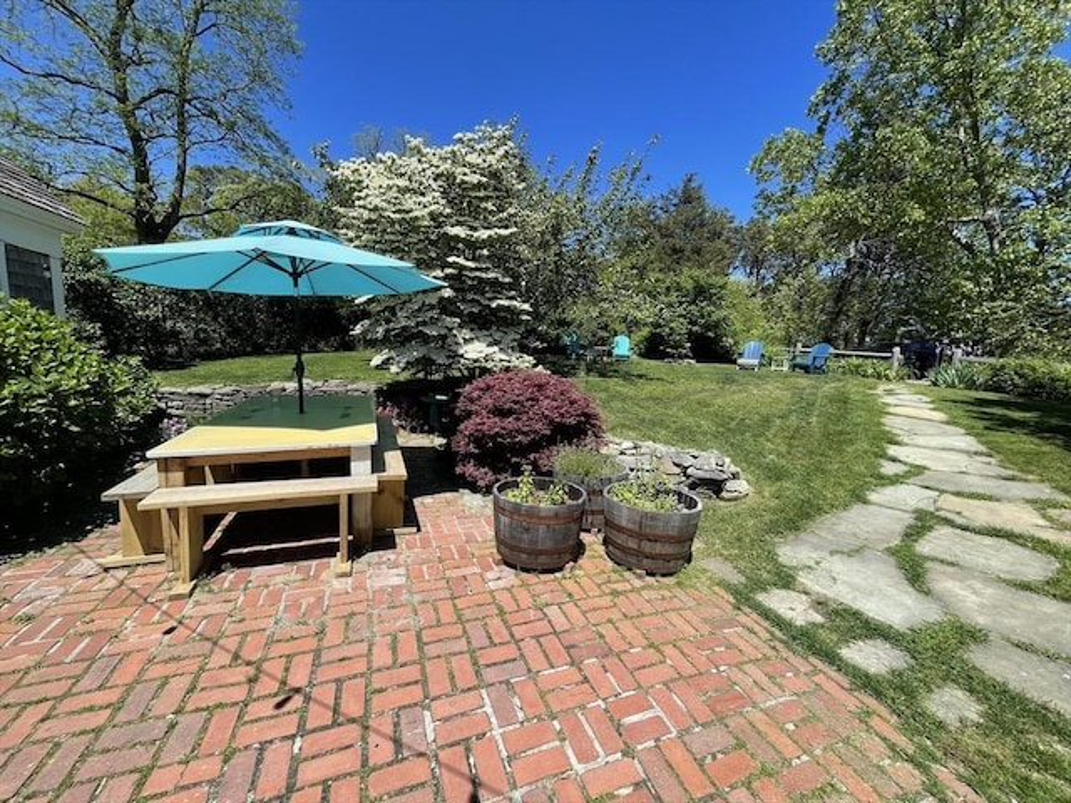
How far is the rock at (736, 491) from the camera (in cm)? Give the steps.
Opposite edges: (720, 493), (751, 491)
Physical span ~ 29.1 cm
Span in pixels = sqrt((751 - 720)**2 + (493 - 491)**2) = 31 px
Focal length ~ 470 px
Distance from the camera = focal length * physical span / span in pixels = 470 * 29.1 / 31 = 441.2 cm
